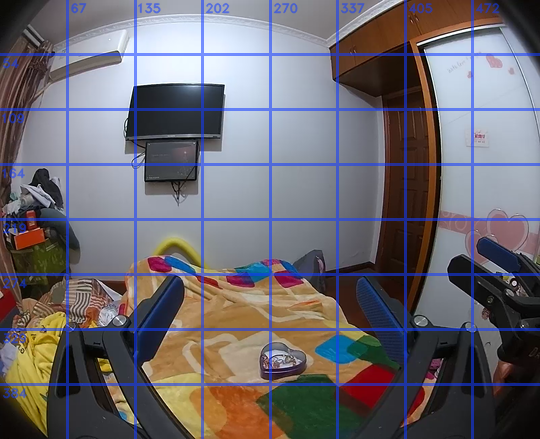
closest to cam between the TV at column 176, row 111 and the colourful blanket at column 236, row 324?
The colourful blanket
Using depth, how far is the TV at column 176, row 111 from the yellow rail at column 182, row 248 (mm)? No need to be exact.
1002 mm
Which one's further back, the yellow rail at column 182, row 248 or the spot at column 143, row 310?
The yellow rail at column 182, row 248
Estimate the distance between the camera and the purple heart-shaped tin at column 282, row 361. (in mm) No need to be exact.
359 mm
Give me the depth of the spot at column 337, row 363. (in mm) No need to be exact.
357 mm
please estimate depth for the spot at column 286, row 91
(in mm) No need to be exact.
1550 mm
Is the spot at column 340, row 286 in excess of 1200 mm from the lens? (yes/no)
Yes
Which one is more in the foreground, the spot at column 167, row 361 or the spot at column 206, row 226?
The spot at column 167, row 361
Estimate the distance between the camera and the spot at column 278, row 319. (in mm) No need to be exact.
529 mm
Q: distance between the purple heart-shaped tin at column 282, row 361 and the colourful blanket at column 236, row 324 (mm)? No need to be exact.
169 mm
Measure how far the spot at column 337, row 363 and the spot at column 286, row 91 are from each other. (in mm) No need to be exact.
1840 mm
